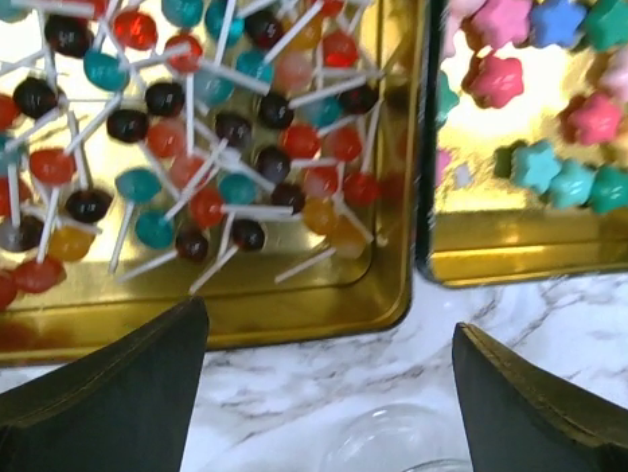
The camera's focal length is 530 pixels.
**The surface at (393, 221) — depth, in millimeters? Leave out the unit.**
209

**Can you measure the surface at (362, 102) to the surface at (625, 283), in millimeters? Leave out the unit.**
189

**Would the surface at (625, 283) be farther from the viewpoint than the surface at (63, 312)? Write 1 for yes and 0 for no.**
1

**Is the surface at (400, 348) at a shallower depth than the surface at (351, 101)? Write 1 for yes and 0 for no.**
0

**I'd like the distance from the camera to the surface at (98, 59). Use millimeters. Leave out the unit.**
189

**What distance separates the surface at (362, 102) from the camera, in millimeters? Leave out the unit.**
210

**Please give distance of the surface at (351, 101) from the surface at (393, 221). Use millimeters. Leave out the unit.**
49

